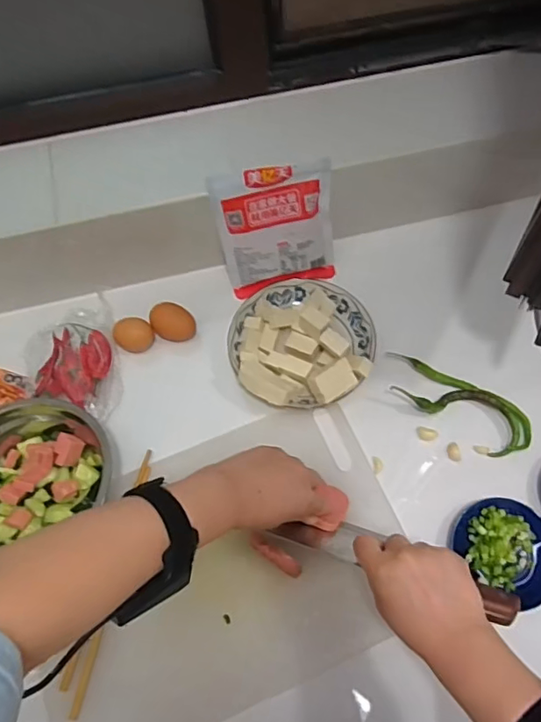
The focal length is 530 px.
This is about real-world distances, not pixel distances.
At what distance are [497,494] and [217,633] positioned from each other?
333 millimetres

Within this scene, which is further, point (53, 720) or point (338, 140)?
point (338, 140)

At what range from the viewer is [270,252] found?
68.7cm

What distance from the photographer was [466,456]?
595mm

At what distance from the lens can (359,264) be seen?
0.745m

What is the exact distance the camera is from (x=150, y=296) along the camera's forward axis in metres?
0.730

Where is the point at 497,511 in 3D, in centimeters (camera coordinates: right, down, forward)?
(24.3, 16.0, 55.1)

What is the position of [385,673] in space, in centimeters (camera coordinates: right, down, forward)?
(11.2, 30.4, 49.9)

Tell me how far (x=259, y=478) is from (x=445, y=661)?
7.86 inches

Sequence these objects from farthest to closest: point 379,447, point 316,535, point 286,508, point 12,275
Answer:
point 12,275 → point 379,447 → point 316,535 → point 286,508

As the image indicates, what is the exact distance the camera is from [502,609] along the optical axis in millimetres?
421

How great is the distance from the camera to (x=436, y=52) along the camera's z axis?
733 millimetres

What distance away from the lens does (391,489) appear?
1.913 feet

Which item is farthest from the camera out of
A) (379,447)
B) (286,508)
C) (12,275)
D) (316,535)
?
(12,275)

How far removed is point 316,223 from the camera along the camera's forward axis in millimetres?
678

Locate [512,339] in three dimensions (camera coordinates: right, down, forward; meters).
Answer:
(0.304, -0.026, 0.654)

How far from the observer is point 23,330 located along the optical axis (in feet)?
2.386

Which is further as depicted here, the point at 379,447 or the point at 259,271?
the point at 259,271

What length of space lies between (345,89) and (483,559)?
59.5 cm

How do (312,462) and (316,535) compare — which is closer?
(316,535)

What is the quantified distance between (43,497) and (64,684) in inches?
7.25

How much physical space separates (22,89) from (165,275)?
1.397ft

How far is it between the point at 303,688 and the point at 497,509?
0.885ft
